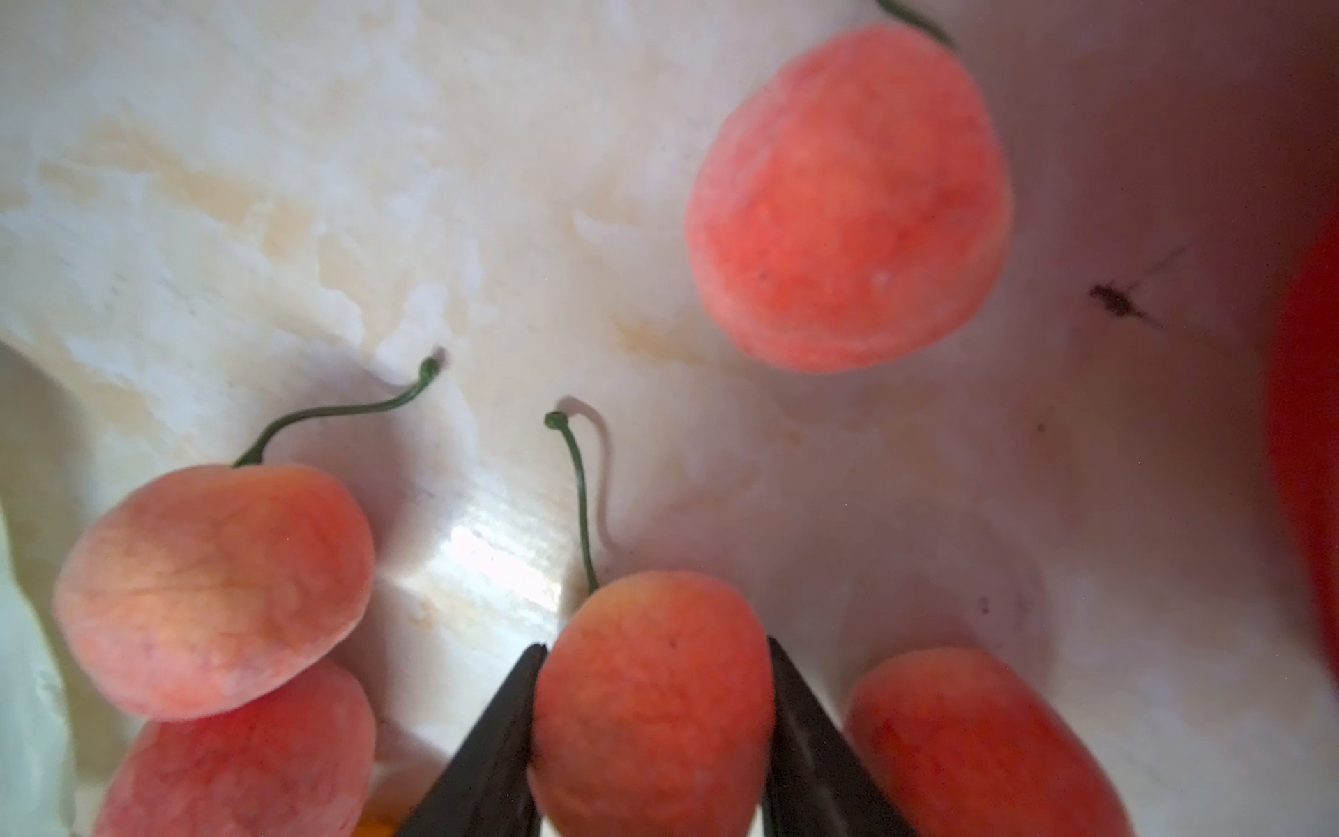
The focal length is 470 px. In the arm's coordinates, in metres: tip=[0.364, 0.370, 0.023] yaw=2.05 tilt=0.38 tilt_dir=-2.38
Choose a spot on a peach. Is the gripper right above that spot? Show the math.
Peach: at (848, 224)
Going straight down, the gripper lands at: (646, 666)
Gap right in the picture ≈ 0.026 m
Gap up in the picture ≈ 0.072 m
Picture right, in the arm's axes = (cos(yaw), sin(yaw)) = (cos(2.05), sin(2.05)) = (-0.461, 0.887)
Picture up, in the arm's axes = (-sin(yaw), cos(yaw)) = (-0.887, -0.461)
Move = gap right × picture right + gap up × picture up = 0.026 × (-0.461, 0.887) + 0.072 × (-0.887, -0.461) = (-0.076, -0.010) m
Goal = tip + move = (0.364, 0.370) + (-0.076, -0.010) = (0.288, 0.360) m
Length of the move = √((-0.076)² + (-0.010)²) = 0.077 m
Lined up (within 0.02 m)? 0.077 ≥ 0.02, so no
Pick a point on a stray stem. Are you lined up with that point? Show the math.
Stray stem: at (429, 367)
Going straight down, the gripper lands at: (646, 666)
Gap right in the picture ≈ -0.044 m
Gap up in the picture ≈ 0.057 m
Picture right, in the arm's axes = (cos(yaw), sin(yaw)) = (cos(2.05), sin(2.05)) = (-0.461, 0.887)
Picture up, in the arm's axes = (-sin(yaw), cos(yaw)) = (-0.887, -0.461)
Move = gap right × picture right + gap up × picture up = -0.044 × (-0.461, 0.887) + 0.057 × (-0.887, -0.461) = (-0.030, -0.065) m
Goal = tip + move = (0.364, 0.370) + (-0.030, -0.065) = (0.334, 0.305) m
Length of the move = √((-0.030)² + (-0.065)²) = 0.072 m
Lined up (within 0.02 m)? 0.072 ≥ 0.02, so no
